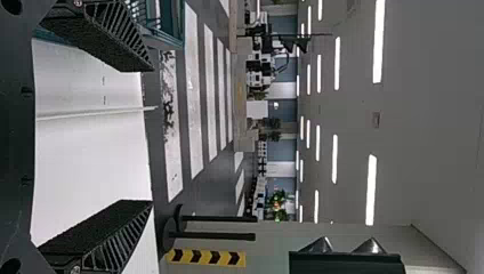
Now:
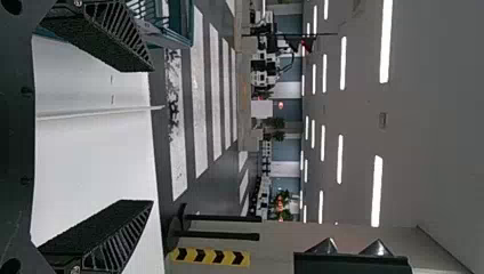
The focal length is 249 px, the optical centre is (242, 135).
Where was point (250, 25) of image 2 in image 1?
[245, 26]
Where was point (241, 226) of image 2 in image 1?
[236, 226]
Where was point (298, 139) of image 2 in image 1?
[293, 140]
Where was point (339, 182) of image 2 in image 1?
[334, 181]
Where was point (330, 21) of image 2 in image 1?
[324, 21]
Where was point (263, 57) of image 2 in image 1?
[258, 58]
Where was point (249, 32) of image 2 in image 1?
[244, 33]
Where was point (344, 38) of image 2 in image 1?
[338, 38]
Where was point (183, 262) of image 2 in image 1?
[178, 263]
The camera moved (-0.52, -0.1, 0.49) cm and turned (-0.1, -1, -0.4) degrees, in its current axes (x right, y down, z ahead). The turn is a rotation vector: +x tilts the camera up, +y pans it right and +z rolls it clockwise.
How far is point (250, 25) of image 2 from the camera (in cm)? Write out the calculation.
Same point in image 1: (245, 26)
Lens distortion: small
Corrected for the turn = (245, 26) rotated by (0.1, 1, 0.4) degrees = (250, 25)
Parallax in x = 250 - 250 = 0 px, too small to triangulate
Depth ≈ 634.0 cm
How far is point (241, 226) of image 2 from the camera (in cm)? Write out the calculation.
Same point in image 1: (236, 226)
Lens distortion: small
Corrected for the turn = (236, 226) rotated by (0.1, 1, 0.4) degrees = (240, 225)
Parallax in x = 240 - 241 = -1 px, too small to triangulate
Depth ≈ 300.9 cm
